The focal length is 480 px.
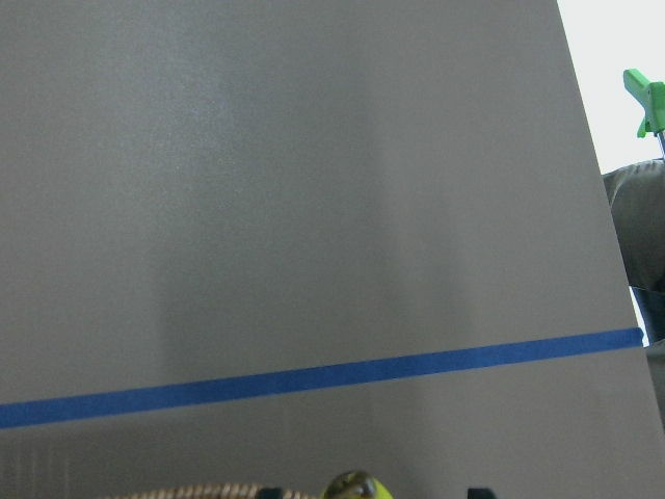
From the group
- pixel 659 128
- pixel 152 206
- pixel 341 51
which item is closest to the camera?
pixel 152 206

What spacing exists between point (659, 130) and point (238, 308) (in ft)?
2.332

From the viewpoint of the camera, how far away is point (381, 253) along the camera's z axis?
0.810 feet

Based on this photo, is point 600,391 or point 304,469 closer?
point 304,469

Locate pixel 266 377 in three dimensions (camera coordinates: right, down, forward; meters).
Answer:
(-0.031, 0.061, 0.224)

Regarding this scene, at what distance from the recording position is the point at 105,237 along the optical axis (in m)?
0.227

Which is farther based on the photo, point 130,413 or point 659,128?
point 659,128

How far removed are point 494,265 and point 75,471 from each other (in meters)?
0.219

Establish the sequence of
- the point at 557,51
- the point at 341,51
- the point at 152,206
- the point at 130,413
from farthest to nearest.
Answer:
the point at 557,51
the point at 341,51
the point at 152,206
the point at 130,413

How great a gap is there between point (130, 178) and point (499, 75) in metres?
0.214

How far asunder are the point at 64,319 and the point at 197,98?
4.98 inches

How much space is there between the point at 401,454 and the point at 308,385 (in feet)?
0.179

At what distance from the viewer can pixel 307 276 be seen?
23.8cm

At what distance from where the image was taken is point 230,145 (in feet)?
0.812

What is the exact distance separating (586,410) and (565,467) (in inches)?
1.20

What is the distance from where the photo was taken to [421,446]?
228 mm

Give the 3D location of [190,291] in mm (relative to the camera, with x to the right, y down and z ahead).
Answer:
(-68, 21, 228)

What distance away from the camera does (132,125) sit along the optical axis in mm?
242

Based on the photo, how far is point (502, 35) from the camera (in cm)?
29.0

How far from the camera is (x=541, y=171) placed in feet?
0.894

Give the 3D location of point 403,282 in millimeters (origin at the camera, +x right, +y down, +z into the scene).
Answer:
(36, 18, 245)

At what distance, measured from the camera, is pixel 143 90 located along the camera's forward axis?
0.247 metres

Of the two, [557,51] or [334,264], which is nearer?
[334,264]
